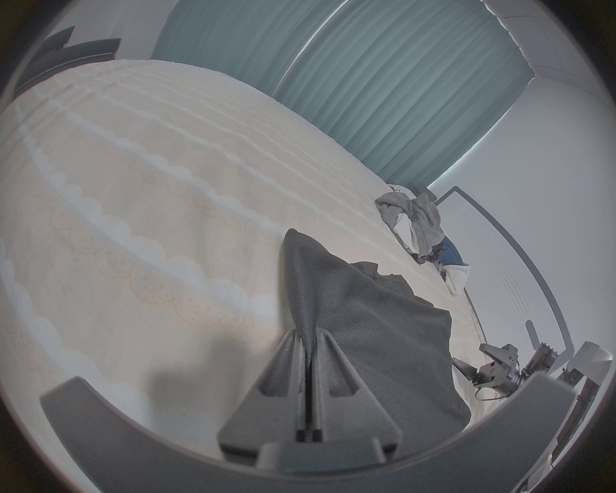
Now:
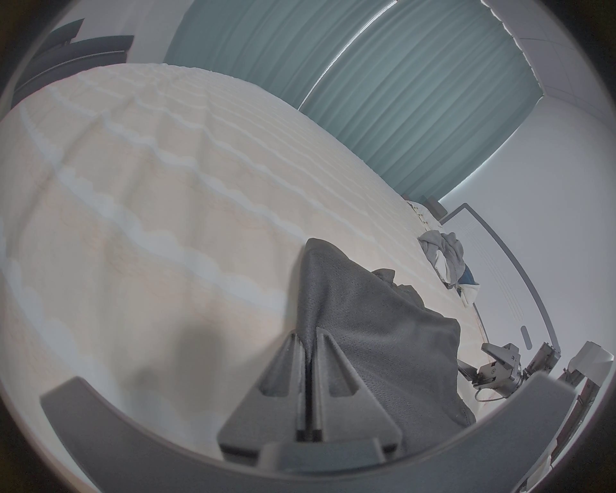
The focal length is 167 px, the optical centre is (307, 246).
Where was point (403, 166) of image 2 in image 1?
[385, 150]
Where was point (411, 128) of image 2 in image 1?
[391, 109]
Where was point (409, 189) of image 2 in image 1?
[394, 175]
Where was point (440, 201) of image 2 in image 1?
[429, 187]
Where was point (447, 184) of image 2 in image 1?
[436, 169]
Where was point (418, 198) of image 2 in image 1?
[404, 184]
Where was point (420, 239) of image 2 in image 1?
[377, 201]
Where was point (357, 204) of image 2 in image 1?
[238, 130]
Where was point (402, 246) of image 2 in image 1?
[312, 182]
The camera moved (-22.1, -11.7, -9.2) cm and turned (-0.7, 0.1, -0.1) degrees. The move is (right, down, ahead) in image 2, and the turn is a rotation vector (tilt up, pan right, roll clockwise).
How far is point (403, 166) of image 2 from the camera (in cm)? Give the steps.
In image 1: (385, 150)
Lens distortion: too large to triangulate
Estimated depth ~ 139.7 cm
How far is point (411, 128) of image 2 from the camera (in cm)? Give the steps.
In image 1: (391, 109)
Lens distortion: too large to triangulate
Estimated depth ~ 113.5 cm
